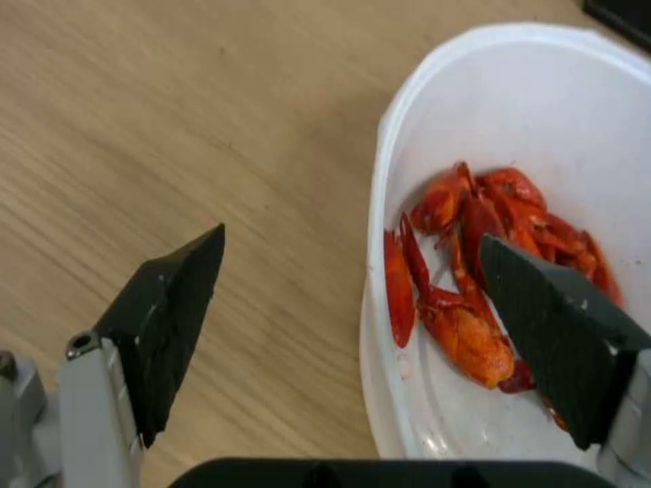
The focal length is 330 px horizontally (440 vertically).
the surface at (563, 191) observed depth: 208 mm.
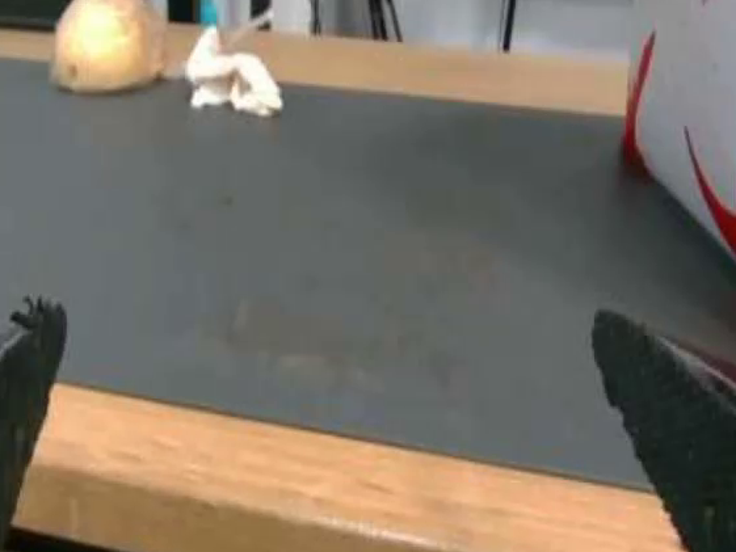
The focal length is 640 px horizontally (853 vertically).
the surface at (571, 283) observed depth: 318 mm.
